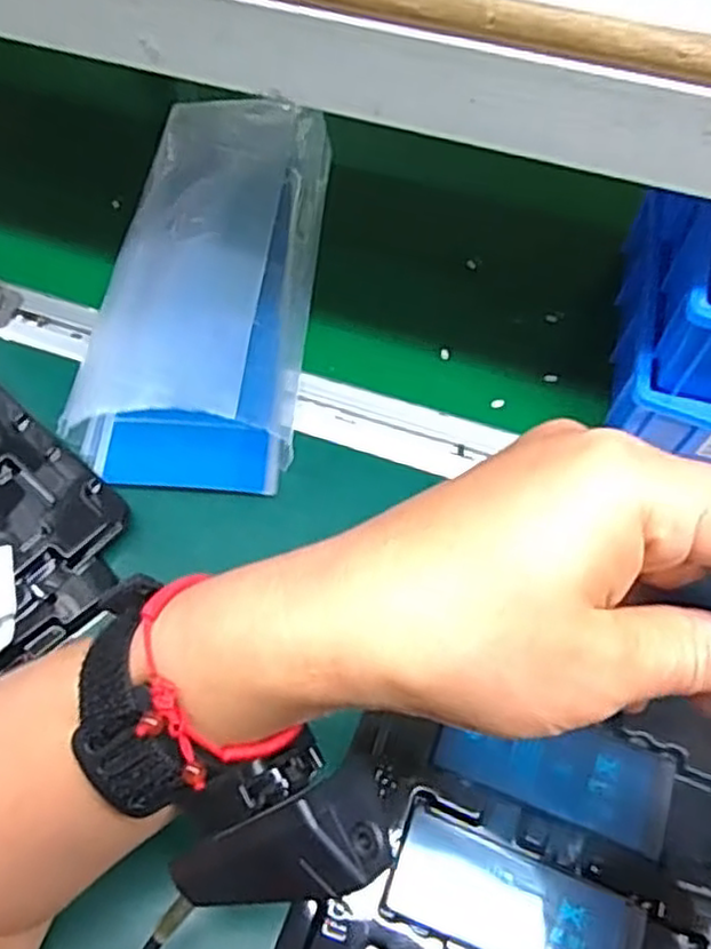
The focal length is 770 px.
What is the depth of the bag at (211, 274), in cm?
46.8
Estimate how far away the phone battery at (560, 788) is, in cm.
34.7
